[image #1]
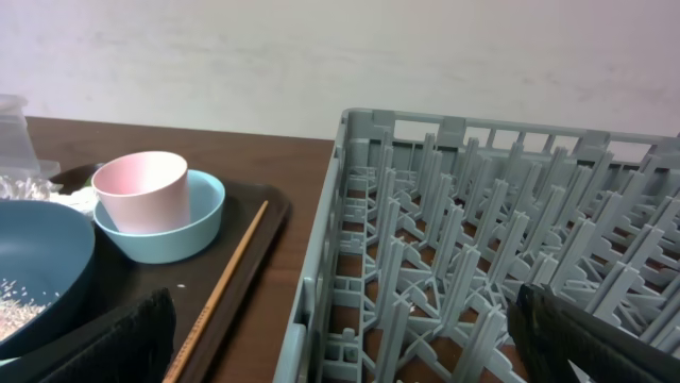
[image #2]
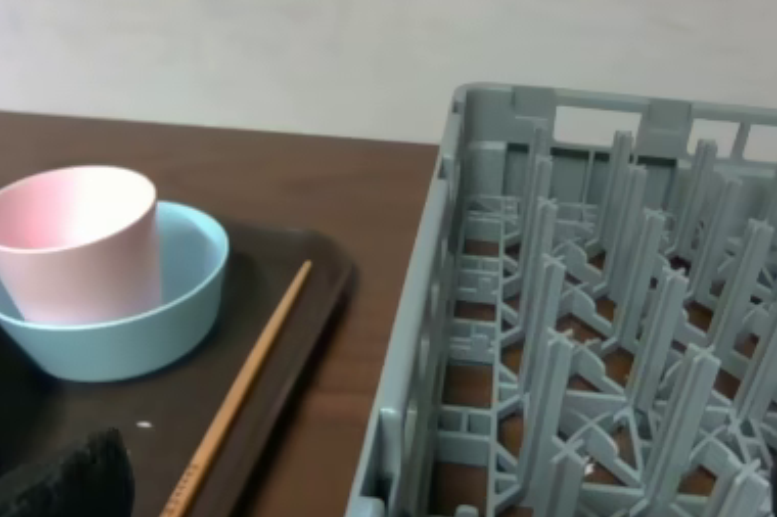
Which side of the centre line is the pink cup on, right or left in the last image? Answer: left
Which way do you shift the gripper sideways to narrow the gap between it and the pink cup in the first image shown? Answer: left
